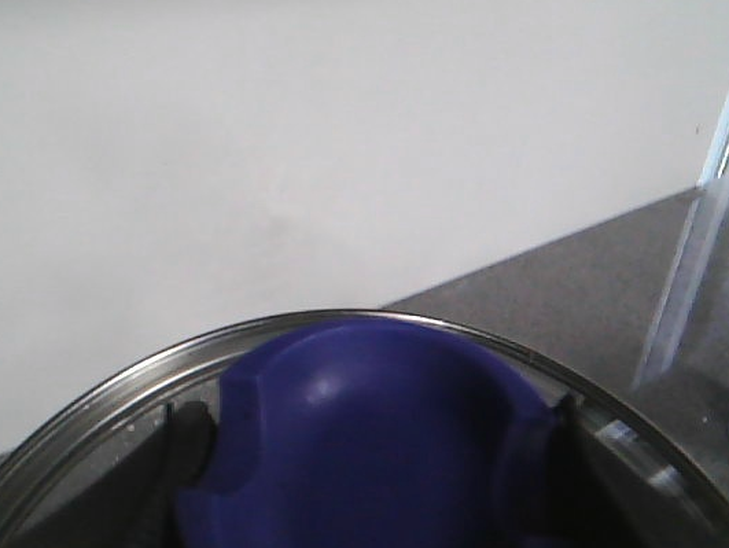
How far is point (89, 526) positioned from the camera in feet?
0.23

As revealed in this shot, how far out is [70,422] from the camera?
0.18 metres

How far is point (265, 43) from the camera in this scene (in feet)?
1.19

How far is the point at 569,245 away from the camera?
0.60 m

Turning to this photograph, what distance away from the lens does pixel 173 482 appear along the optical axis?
8.5 cm

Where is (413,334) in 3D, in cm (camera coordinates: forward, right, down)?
(11.9, 0.9, 1.1)

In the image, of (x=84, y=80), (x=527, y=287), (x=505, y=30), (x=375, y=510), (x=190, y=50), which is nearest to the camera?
(x=375, y=510)

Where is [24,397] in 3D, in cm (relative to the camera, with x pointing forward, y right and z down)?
(38.8, -19.1, 6.9)

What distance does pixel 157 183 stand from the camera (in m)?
0.37

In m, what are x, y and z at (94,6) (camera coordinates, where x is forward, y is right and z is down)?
(0.309, -0.123, -0.122)

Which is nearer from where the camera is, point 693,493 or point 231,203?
point 693,493

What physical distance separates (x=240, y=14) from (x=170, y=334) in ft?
0.64

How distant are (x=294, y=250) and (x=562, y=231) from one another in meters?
0.28

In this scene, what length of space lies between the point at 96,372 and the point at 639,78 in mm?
474

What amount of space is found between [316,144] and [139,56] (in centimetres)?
11.9

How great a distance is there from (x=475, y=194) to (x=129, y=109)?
0.899ft

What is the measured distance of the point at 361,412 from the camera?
0.11 metres

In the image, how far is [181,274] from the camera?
1.333ft

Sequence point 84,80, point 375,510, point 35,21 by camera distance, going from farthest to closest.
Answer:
point 84,80 > point 35,21 > point 375,510

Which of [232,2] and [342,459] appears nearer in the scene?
[342,459]

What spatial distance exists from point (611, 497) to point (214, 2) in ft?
1.06

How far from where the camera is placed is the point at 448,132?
47.1 cm

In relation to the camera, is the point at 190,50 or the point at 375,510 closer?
the point at 375,510
